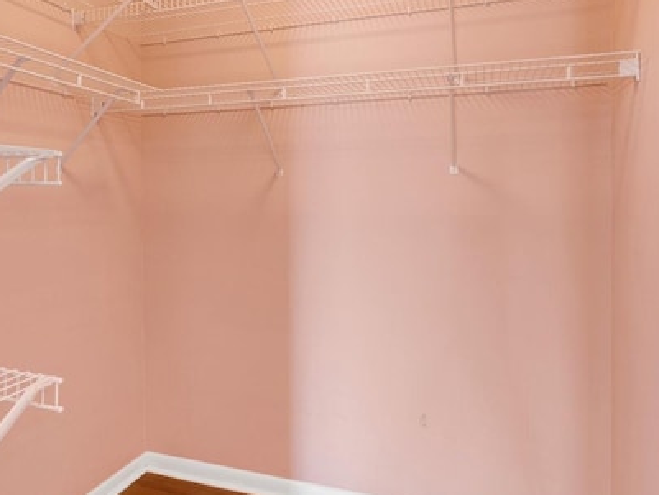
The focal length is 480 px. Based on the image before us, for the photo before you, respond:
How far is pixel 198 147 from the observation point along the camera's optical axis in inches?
82.6

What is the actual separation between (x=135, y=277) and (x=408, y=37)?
1.56 metres

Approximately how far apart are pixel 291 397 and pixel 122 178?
3.92 ft

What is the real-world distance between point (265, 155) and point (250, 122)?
0.16 m

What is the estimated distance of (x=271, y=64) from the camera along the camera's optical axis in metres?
1.97

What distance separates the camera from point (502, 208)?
1.80 meters

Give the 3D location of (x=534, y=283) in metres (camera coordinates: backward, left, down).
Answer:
(-1.80, -0.73, 0.12)

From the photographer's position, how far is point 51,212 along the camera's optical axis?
5.66ft

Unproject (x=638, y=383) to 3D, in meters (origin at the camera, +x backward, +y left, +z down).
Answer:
(-1.48, -0.87, 0.38)

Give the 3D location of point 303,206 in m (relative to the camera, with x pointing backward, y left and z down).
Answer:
(-2.00, 0.11, -0.18)

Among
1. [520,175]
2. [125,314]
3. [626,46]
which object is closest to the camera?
[626,46]

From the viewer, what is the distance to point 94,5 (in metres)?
1.82

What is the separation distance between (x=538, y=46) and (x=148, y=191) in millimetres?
1720

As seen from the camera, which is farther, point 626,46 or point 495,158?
point 495,158

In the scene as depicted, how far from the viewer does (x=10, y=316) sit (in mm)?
1601

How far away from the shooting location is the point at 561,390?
1.81m

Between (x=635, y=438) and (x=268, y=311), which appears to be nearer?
(x=635, y=438)

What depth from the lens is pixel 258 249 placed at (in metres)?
2.07

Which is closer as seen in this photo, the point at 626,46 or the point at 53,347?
the point at 626,46

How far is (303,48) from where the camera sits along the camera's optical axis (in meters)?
1.92

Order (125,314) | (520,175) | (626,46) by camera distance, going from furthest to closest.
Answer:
1. (125,314)
2. (520,175)
3. (626,46)

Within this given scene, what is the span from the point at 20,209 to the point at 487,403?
5.92ft

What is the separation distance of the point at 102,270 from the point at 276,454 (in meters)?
1.07
